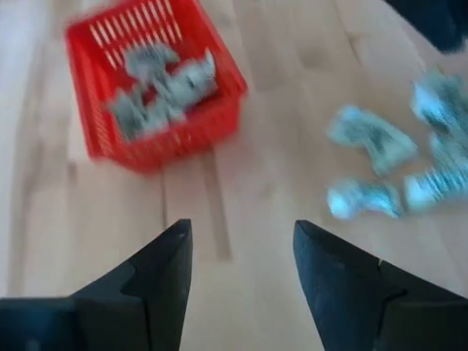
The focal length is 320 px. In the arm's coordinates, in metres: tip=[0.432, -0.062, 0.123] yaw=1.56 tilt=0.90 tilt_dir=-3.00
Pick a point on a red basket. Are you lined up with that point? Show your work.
Red basket: pixel (141, 22)
Going straight down, the gripper lands at: (264, 294)
Gap right in the picture ≈ -0.088 m
Gap up in the picture ≈ 0.228 m
Picture right, in the arm's axes = (cos(yaw), sin(yaw)) = (cos(1.56), sin(1.56)) = (0.011, 1.000)
Picture up, in the arm's axes = (-sin(yaw), cos(yaw)) = (-1.000, 0.011)
Move = gap right · picture right + gap up · picture up = -0.088 · (0.011, 1.000) + 0.228 · (-1.000, 0.011) = (-0.229, -0.085) m
Goal = tip + move = (0.432, -0.062) + (-0.229, -0.085) = (0.203, -0.147) m
Distance to move = √((-0.229)² + (-0.085)²) = 0.244 m
Lined up (within 0.02 m)? 0.244 ≥ 0.02, so no
